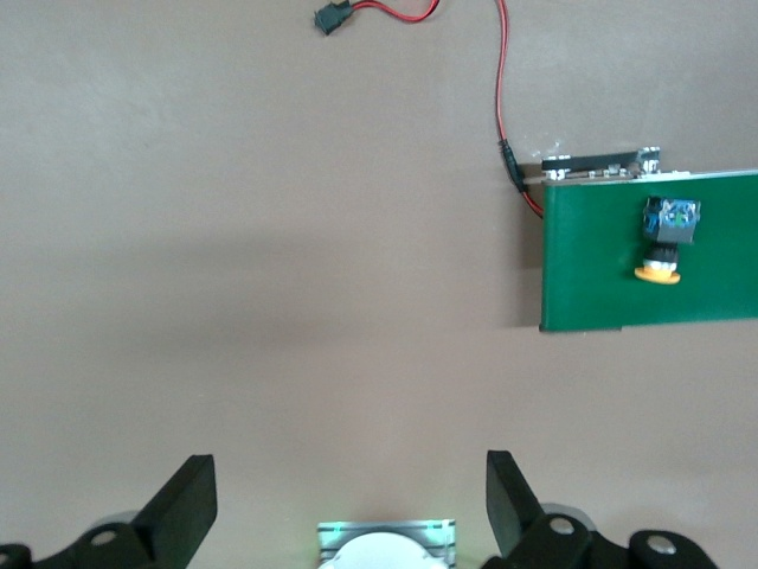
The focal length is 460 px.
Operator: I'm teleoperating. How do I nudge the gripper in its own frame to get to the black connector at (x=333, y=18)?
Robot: 0.038m to the left, 0.301m up, 0.308m forward
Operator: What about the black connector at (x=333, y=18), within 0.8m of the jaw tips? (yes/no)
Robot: yes
